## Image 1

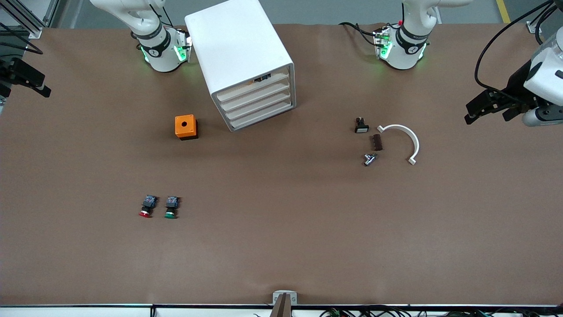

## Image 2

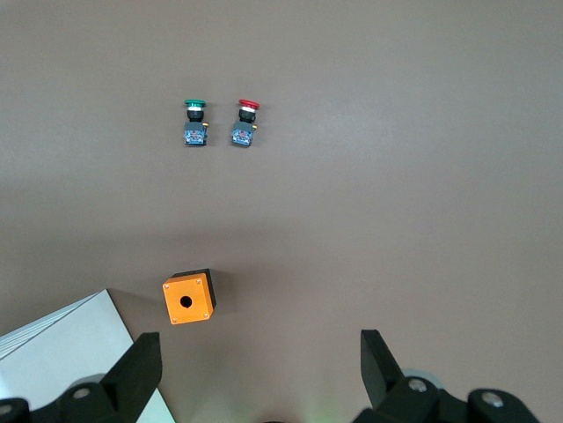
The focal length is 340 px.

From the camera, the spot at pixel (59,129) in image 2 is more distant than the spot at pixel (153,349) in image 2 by 49.8 centimetres.
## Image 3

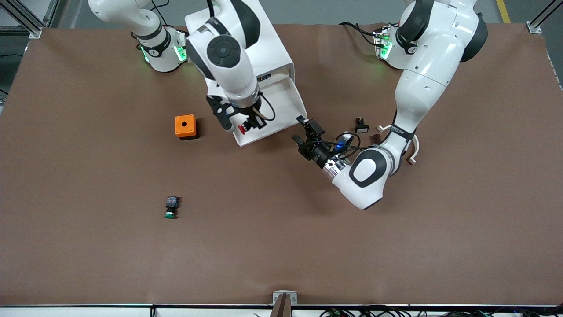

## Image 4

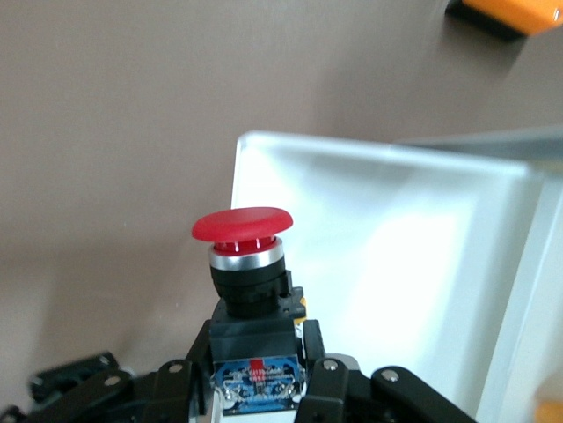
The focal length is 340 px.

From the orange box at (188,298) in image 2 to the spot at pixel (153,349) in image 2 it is 50.9 centimetres.
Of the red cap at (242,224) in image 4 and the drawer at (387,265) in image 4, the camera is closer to the red cap.
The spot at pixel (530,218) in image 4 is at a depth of 29.3 centimetres.
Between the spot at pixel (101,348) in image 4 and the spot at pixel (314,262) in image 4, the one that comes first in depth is the spot at pixel (314,262) in image 4.
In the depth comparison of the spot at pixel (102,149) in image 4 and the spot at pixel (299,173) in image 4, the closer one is the spot at pixel (299,173) in image 4.
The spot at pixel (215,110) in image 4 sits 35.3 centimetres from the camera.
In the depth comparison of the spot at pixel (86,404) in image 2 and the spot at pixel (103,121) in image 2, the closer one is the spot at pixel (86,404) in image 2.
